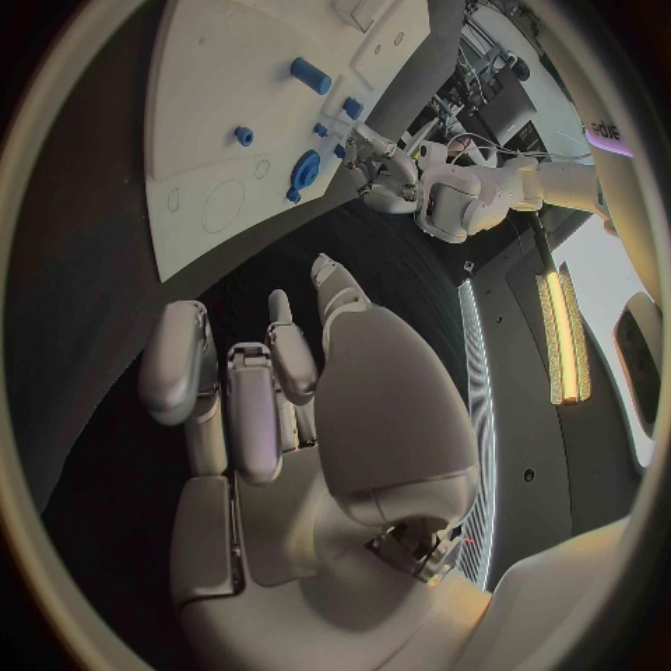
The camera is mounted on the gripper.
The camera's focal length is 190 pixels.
How big is the depth gap between the spot at (299, 185) and the spot at (290, 134)?
=> 92 mm
Tell me how far into the scene the spot at (315, 207) sits, measured from the camera.
=> 458 mm
Distance, the spot at (241, 239) to the spot at (299, 185)?
=> 122 mm
Estimate the distance between the camera and the spot at (197, 204).
=> 148 mm
Give an estimate of the distance between the spot at (290, 134) and the spot at (178, 264).
=> 186 mm
How distant is the spot at (197, 204) from the spot at (249, 168)?
=> 69 mm
